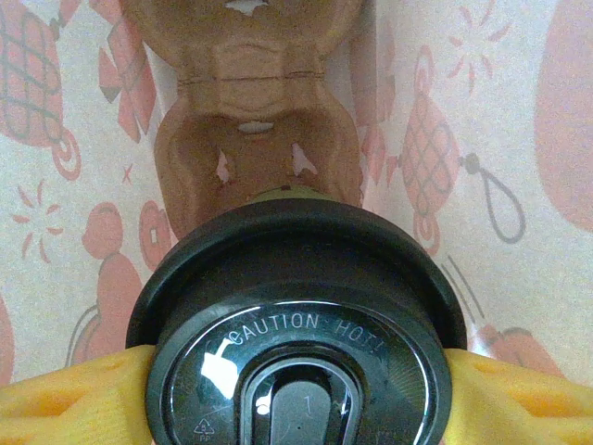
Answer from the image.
Q1. Camera distance of pixel <377, 366>? A rough figure will do.
A1. 3in.

Q2. Let me know the depth of pixel <213, 314>. A rough figure will do.
A2. 3in.

Q3. Depth estimate for pixel <161, 347>, please. A rough figure will do.
A3. 3in.

Q4. From the camera, how far is pixel <170, 273>? A rough figure will do.
A4. 3in.

Q5. How far back from the lens is pixel <292, 379>? A rough figure will do.
A5. 3in.

